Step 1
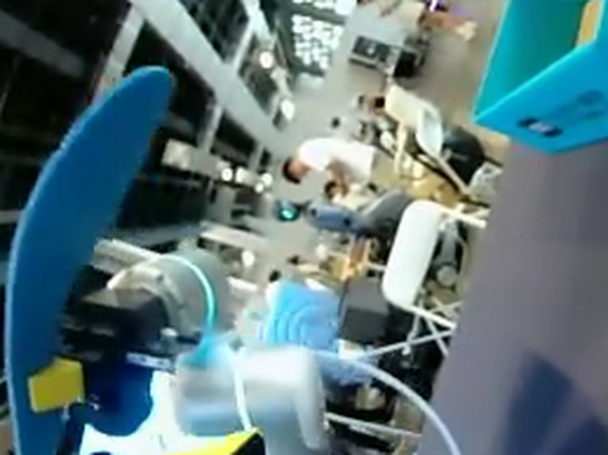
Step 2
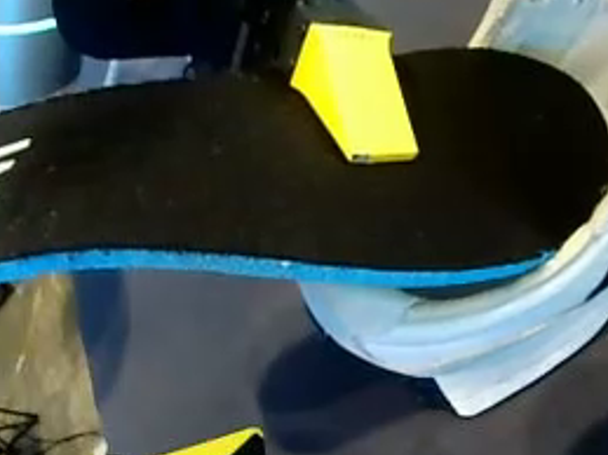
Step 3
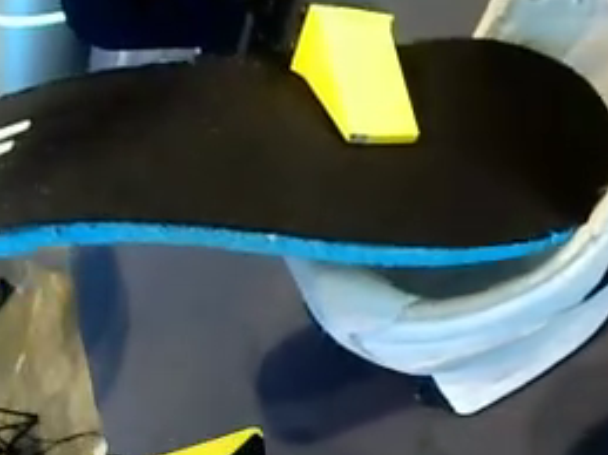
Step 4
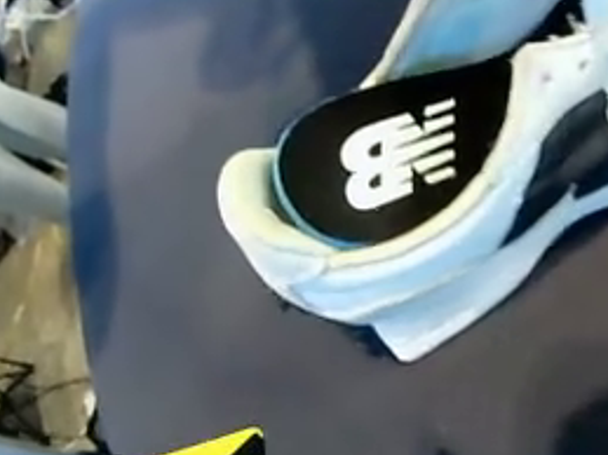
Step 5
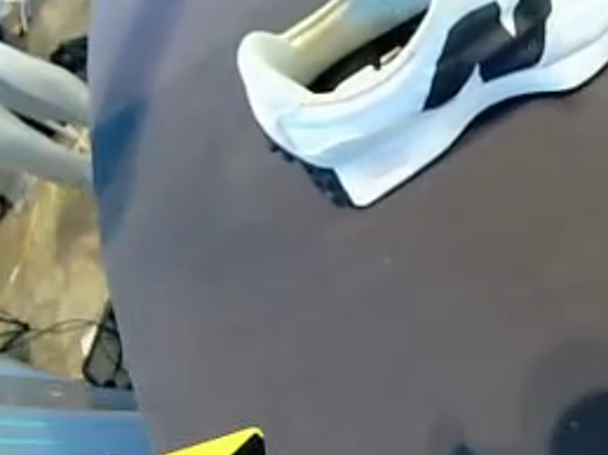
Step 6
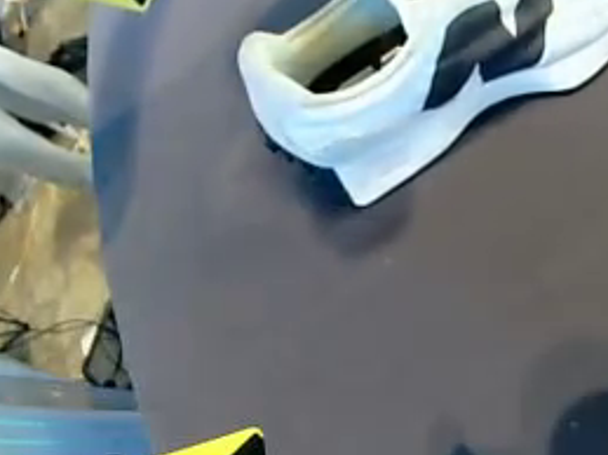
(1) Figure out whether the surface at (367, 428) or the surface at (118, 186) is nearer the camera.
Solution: the surface at (367, 428)
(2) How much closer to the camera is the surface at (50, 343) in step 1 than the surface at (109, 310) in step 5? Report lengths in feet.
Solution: 2.6 ft
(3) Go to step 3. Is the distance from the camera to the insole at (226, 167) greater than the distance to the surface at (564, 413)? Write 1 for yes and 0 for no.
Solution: 0
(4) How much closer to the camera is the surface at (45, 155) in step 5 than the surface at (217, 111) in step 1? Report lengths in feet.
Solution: 22.1 ft
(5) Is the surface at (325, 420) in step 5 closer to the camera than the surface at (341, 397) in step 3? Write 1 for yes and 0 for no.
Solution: 0
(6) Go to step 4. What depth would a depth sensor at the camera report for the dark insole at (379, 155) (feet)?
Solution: 0.6 ft
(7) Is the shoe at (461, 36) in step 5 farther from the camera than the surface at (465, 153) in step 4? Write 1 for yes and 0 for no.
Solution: 1
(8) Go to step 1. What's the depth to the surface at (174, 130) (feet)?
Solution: 25.9 ft
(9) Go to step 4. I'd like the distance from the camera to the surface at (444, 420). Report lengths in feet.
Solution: 0.7 ft
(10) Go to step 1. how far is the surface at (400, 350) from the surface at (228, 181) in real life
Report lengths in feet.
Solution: 18.7 ft
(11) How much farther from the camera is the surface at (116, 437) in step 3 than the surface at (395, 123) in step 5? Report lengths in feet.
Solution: 0.2 ft
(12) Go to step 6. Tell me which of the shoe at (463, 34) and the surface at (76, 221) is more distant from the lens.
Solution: the surface at (76, 221)
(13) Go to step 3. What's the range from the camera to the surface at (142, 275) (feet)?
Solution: 1.2 ft
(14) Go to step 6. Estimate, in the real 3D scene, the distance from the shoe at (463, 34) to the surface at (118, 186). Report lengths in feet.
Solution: 1.2 ft
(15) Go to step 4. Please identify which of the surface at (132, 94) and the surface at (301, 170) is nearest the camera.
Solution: the surface at (301, 170)
